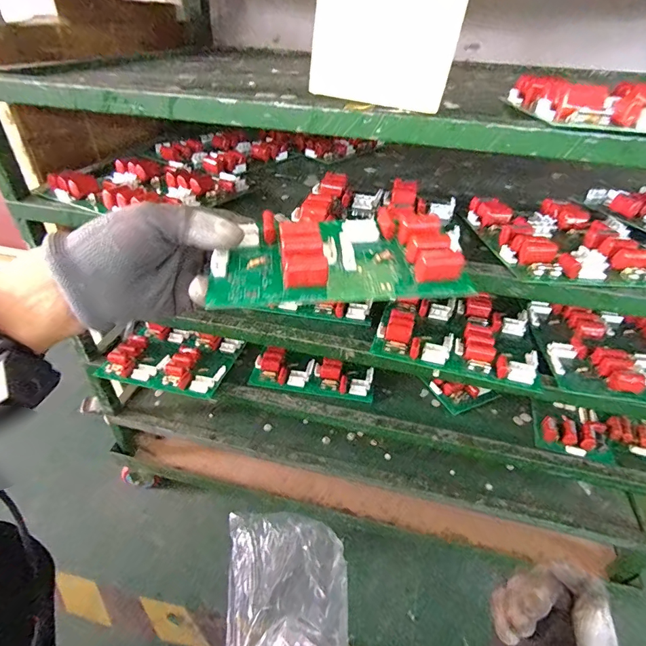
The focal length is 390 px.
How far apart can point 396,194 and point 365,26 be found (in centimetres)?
21.3

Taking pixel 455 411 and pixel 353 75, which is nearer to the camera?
pixel 353 75

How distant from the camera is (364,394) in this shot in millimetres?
549

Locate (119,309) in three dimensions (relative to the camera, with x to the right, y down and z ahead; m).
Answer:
(-0.137, -0.009, 0.263)

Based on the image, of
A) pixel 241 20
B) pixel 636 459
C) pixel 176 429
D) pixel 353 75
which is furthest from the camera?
pixel 241 20

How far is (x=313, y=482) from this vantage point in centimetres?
69.1

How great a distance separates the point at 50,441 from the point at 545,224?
1.02 m

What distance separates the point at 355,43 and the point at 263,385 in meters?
0.42

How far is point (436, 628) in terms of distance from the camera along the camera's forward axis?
609 millimetres

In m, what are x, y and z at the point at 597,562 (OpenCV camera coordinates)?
(0.425, 0.371, 0.608)

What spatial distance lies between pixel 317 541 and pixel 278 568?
101mm

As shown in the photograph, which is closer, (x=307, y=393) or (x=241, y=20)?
(x=307, y=393)

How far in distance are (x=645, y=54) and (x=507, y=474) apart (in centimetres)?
77.8

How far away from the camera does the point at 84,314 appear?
255 millimetres

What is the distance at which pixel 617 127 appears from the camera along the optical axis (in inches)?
10.27

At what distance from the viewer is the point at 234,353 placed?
0.61 metres

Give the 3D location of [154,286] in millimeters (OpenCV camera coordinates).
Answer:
(-115, -25, 268)

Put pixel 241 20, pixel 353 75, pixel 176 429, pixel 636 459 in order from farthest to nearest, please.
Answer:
pixel 241 20 > pixel 176 429 > pixel 636 459 > pixel 353 75

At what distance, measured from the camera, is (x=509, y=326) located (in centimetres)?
48.4

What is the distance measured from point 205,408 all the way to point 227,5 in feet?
2.65

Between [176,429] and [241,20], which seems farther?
[241,20]

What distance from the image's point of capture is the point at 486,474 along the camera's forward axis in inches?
23.86

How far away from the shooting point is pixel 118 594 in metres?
0.65
